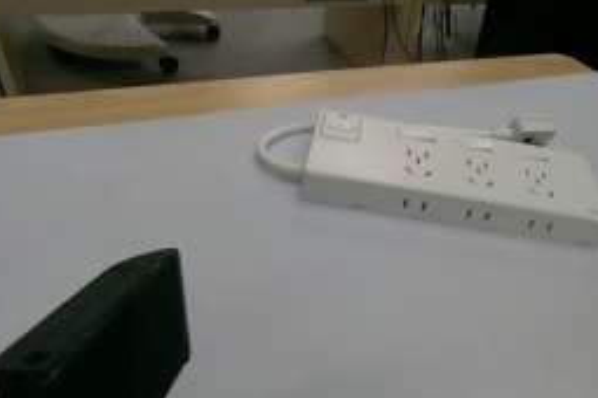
[request] Need the strip's length. Give it in centimetres.
[reply] 25.1 cm
